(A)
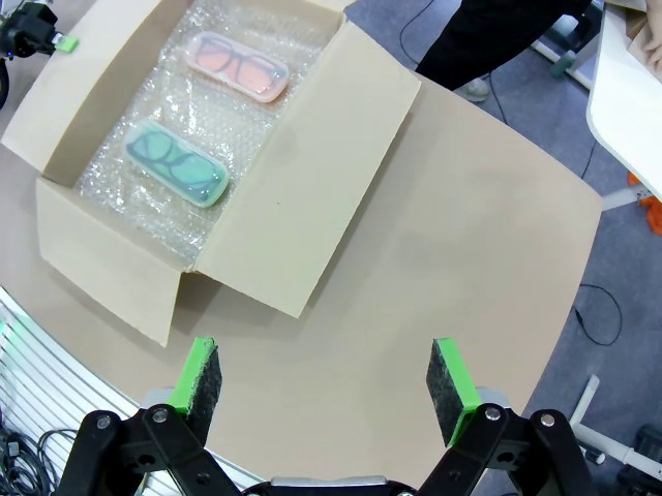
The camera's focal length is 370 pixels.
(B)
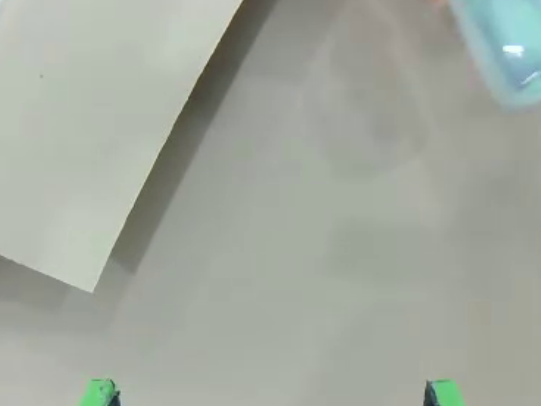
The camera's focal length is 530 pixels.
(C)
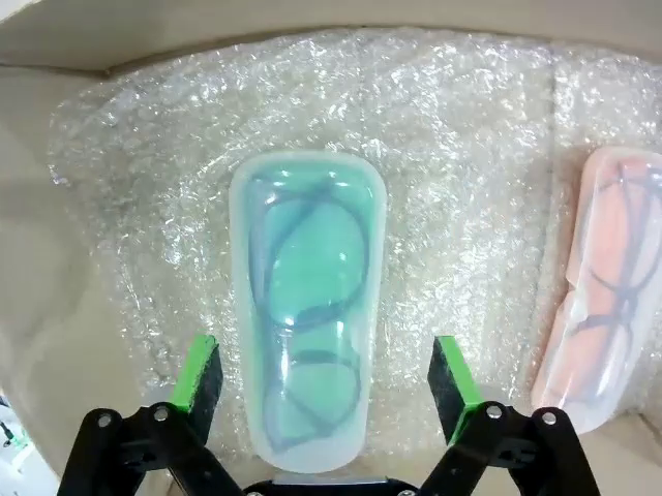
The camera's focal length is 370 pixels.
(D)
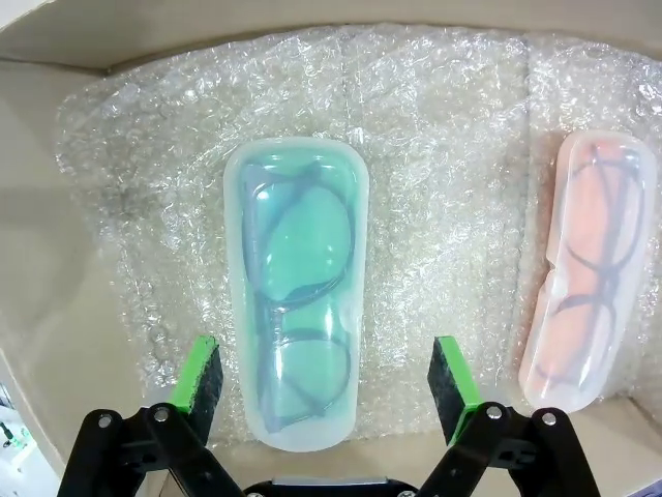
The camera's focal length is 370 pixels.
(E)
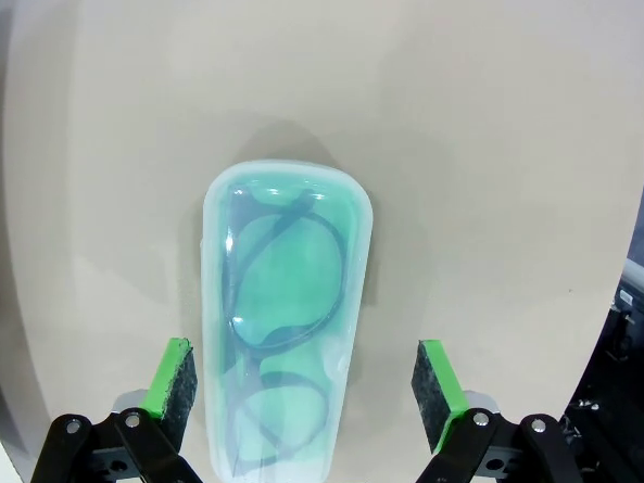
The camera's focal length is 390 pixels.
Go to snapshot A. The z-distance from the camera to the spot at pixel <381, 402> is 45.3 cm.
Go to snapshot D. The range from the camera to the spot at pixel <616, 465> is 16.3 cm.
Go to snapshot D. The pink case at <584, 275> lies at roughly 16.7 cm from the camera.
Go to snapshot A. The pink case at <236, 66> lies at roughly 45.4 cm from the camera.
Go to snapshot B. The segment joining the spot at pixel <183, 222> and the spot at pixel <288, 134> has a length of 9.3 cm.
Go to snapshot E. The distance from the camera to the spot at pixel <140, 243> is 16.0 cm.
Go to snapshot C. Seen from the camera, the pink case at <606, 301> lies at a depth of 15.5 cm.
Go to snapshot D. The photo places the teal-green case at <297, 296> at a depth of 16.8 cm.
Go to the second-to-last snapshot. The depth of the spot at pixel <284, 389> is 18.5 cm.
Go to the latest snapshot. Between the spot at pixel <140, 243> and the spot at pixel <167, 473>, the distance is 11.2 cm.
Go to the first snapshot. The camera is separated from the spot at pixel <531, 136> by 145.5 cm.
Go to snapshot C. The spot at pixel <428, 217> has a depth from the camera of 15.8 cm.
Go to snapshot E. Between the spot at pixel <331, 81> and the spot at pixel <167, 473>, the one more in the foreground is the spot at pixel <167, 473>.
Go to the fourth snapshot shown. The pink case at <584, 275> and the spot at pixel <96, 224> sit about 25.2 cm from each other.
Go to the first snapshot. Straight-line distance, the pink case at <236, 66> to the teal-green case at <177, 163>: 15.7 cm.
